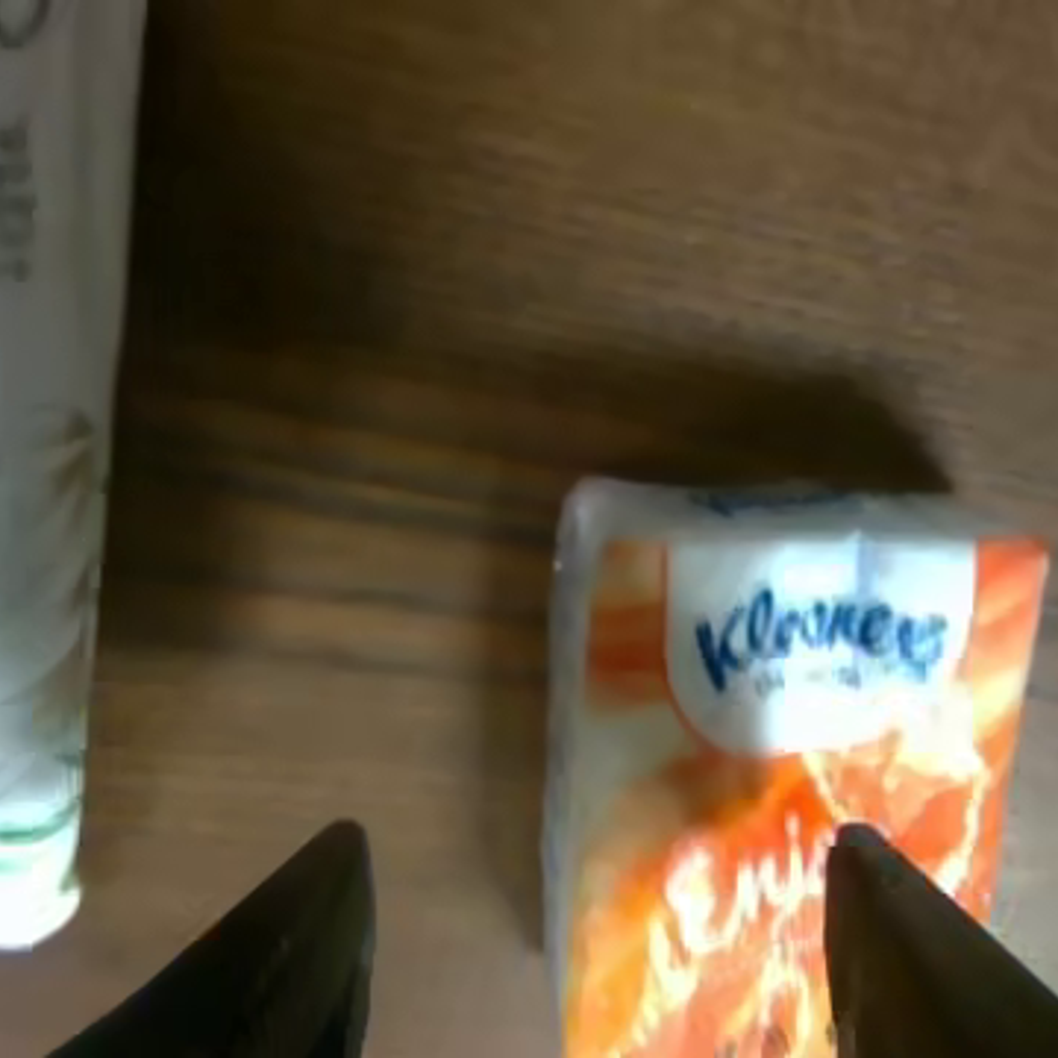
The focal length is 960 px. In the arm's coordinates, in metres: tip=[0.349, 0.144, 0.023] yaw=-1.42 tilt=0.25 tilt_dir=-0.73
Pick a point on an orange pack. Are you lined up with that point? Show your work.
Orange pack: pixel (794, 621)
Where the gripper would land: (573, 834)
Offset right in the picture ≈ 0.023 m
Offset up in the picture ≈ 0.024 m
Picture right, in the arm's axes = (cos(yaw), sin(yaw)) = (cos(-1.42), sin(-1.42)) = (0.150, -0.989)
Picture up, in the arm's axes = (-sin(yaw), cos(yaw)) = (0.989, 0.150)
Move = offset right * picture right + offset up * picture up = 0.023 * (0.150, -0.989) + 0.024 * (0.989, 0.150) = (0.027, -0.019) m
Goal = tip + move = (0.349, 0.144) + (0.027, -0.019) = (0.376, 0.125) m
Length of the move = sqrt(0.027^2 + (-0.019)^2) = 0.033 m
Lined up (within 0.02 m)? 0.033 >= 0.02, so no
